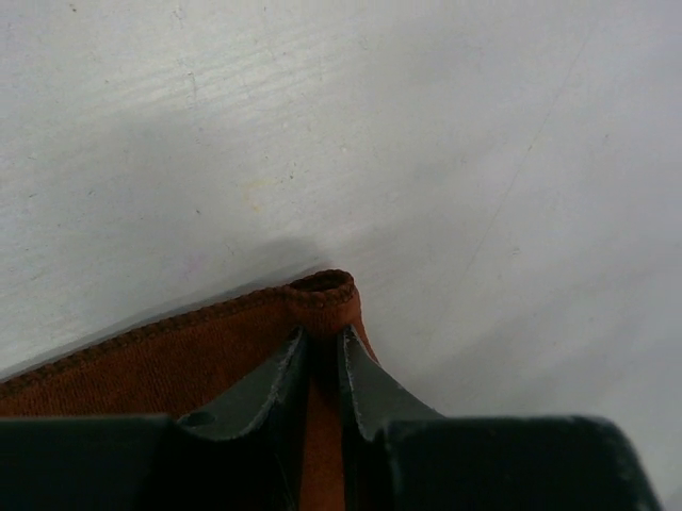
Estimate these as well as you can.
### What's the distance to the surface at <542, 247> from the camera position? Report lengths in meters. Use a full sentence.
The distance between the lens and the surface at <542, 247> is 0.208 meters.

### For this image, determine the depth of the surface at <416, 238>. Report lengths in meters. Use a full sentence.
The z-distance from the camera to the surface at <416, 238> is 0.180 meters.

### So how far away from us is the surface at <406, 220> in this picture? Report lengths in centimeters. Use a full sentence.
The estimated depth of the surface at <406, 220> from the camera is 17.6 centimeters.

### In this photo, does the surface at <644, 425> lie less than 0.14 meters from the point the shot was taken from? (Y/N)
N

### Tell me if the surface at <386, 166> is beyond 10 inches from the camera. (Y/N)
N

